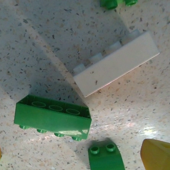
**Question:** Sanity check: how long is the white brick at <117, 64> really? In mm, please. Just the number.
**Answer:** 63

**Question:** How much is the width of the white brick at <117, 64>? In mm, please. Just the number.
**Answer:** 25

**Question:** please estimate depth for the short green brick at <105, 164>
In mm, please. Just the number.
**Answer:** 141

